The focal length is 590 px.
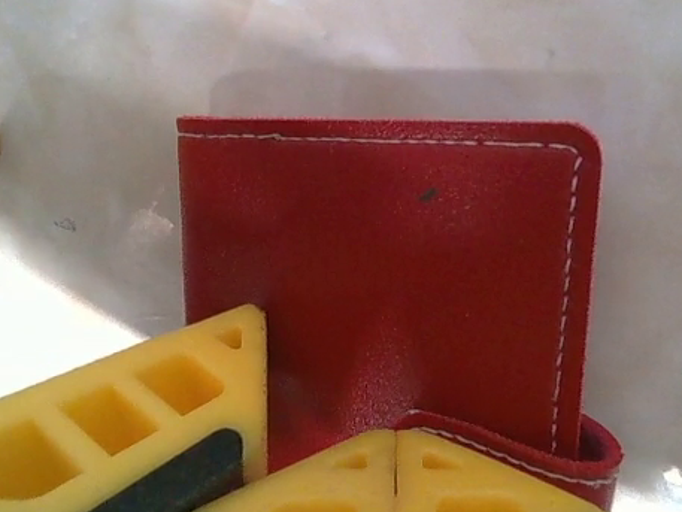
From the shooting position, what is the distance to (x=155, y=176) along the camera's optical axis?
0.13 metres

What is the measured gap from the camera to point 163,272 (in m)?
0.14

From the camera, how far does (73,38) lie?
137mm

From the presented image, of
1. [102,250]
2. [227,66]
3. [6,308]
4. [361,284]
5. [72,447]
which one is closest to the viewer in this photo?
[72,447]

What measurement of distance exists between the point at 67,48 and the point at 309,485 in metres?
0.12

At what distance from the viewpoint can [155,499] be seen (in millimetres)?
66

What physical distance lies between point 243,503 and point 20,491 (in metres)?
0.03

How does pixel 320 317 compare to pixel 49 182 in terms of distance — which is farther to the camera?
pixel 49 182

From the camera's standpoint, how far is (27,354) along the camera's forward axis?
0.561ft

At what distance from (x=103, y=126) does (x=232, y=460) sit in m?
0.09

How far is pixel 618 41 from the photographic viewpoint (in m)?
0.08

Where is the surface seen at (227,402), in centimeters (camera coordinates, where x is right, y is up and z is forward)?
(-1.6, -2.0, 8.4)

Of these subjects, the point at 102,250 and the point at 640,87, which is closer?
the point at 640,87

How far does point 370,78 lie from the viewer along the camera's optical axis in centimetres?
10.4

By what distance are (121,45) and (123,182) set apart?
0.099 feet

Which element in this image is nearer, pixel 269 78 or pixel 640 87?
pixel 640 87

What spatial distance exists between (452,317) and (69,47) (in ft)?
0.36

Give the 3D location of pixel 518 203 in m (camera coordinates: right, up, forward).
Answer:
(0.025, 0.007, 0.080)

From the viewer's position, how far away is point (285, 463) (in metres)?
0.12

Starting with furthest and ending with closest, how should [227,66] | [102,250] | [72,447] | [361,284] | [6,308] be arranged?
[6,308] → [102,250] → [227,66] → [361,284] → [72,447]

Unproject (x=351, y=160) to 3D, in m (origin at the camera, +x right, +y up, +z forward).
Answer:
(0.002, 0.015, 0.093)

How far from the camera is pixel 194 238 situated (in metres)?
0.12
